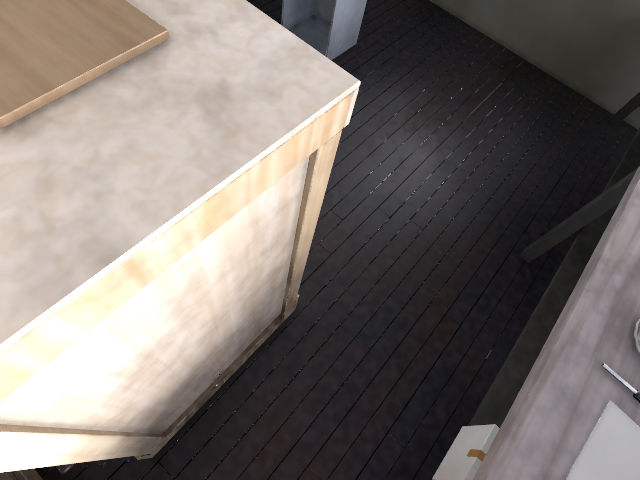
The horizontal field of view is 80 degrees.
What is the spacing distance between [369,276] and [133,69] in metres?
1.500

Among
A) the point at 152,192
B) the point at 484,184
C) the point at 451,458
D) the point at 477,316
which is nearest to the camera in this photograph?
the point at 152,192

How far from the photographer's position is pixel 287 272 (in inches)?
49.29

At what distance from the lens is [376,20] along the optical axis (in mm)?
2926

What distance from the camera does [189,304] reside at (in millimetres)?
767

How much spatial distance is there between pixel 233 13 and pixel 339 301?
4.488ft

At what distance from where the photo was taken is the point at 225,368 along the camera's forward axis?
151.0cm

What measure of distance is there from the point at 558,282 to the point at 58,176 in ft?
5.793

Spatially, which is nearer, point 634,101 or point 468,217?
point 468,217

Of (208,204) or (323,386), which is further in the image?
(323,386)

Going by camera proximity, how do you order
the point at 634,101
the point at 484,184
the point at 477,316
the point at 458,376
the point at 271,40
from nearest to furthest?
1. the point at 271,40
2. the point at 458,376
3. the point at 477,316
4. the point at 484,184
5. the point at 634,101

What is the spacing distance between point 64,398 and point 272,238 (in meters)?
0.488

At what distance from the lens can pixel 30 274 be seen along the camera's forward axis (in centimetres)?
42.5

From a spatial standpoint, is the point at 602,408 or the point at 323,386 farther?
the point at 323,386

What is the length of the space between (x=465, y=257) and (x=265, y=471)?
1400 millimetres

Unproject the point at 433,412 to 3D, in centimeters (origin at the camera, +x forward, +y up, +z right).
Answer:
(165.9, -75.0, 49.3)

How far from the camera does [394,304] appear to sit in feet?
6.125

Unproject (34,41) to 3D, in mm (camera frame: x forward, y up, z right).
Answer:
(566, 294, -423)

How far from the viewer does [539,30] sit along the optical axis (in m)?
2.782

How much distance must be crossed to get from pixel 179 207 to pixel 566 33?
10.622ft

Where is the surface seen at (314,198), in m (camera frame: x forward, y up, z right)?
(0.881, 0.096, -0.013)

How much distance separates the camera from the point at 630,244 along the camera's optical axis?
1.147m

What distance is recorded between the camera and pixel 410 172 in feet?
7.453
